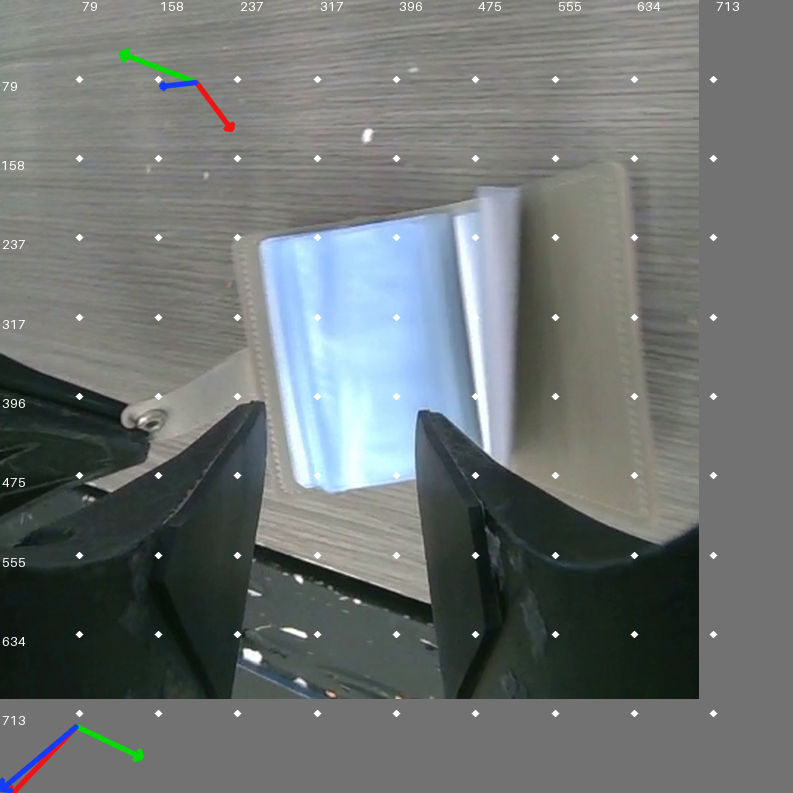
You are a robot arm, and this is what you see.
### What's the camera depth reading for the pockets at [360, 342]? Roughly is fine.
The camera is separated from the pockets at [360, 342] by 9 inches.

